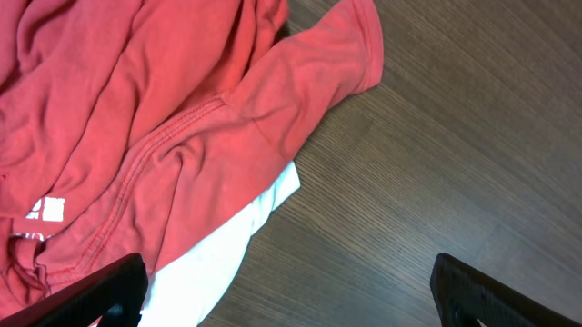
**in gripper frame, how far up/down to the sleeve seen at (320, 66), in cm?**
The gripper's vertical error to the sleeve seen at (320, 66), expressed in its own frame, is 4.3 cm up.

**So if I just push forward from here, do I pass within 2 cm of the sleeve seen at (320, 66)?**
No

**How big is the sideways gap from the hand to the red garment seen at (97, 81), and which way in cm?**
Taken left-right from the claw, the red garment seen at (97, 81) is located 11.2 cm left.

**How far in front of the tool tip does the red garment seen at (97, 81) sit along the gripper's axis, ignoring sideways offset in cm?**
Along the tool axis, the red garment seen at (97, 81) sits beyond the tool tip by 10.2 cm.

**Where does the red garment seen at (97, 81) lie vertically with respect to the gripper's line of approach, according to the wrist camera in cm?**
In the wrist view, the vertical jog that puts the tool tip in line with the red garment seen at (97, 81) is 4.1 cm up.

